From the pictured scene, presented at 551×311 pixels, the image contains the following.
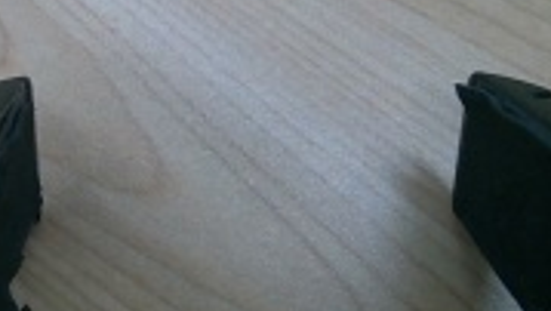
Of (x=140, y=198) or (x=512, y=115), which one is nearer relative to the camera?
(x=512, y=115)

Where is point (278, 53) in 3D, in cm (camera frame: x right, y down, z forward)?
(0.0, -1.8, 12.1)

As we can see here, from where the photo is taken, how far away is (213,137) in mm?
113

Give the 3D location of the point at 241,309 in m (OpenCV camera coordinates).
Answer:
(-0.005, 0.023, 0.103)

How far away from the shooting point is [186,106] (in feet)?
0.38

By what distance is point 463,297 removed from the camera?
0.352ft

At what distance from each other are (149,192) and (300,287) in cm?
2.8

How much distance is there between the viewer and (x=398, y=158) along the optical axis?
0.12 meters

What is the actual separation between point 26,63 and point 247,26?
0.04m

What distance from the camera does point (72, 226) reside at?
10.4 cm

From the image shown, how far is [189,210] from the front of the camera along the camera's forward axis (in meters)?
0.11

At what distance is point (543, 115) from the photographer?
0.08 metres

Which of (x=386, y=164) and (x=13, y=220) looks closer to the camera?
(x=13, y=220)

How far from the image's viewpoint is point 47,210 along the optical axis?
10.5 cm

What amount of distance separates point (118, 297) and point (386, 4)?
7.1cm

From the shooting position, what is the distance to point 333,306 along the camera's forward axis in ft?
0.34

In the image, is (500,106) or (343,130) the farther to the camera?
(343,130)

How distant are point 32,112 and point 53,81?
3.0cm

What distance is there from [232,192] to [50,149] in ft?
0.10

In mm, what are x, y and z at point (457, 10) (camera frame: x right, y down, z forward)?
(34, -27, 128)
